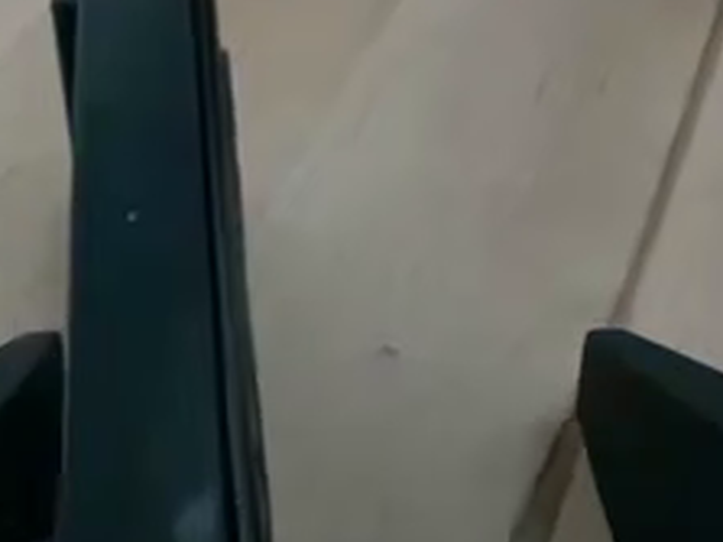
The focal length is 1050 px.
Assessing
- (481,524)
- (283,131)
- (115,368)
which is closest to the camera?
(115,368)

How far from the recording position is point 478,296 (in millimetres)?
125

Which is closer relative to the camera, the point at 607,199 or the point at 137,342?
the point at 137,342

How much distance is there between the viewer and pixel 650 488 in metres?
0.098

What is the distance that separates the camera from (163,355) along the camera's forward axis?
0.083 meters

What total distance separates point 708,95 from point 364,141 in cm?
4.9

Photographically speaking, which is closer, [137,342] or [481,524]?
[137,342]

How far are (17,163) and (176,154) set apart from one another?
0.042 m

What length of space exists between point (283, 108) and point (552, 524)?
2.41 inches

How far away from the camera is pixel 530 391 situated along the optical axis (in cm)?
11.9

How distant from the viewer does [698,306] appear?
5.05 inches

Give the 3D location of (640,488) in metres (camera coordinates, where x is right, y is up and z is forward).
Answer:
(0.024, -0.019, 0.099)

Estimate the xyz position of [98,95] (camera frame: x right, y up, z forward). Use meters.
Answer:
(-0.025, 0.017, 0.097)

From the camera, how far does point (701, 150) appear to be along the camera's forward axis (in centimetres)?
14.3

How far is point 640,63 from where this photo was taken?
151 mm

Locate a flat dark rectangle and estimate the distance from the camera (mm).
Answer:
[154,293], 86 mm

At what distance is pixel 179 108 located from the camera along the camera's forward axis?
98 mm
